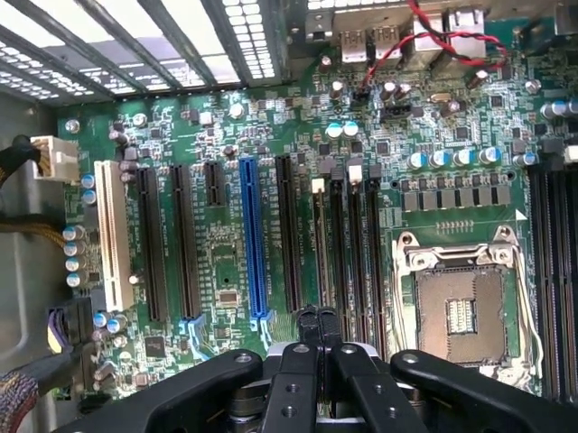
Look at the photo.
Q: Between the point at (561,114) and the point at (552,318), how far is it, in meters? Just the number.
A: 0.115
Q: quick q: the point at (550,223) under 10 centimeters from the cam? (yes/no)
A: No.
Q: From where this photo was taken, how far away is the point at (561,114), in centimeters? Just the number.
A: 19.3
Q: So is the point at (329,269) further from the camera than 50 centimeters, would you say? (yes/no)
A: No.
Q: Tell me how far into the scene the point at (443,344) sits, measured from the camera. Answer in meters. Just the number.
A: 0.205
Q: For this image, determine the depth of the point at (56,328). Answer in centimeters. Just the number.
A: 18.4
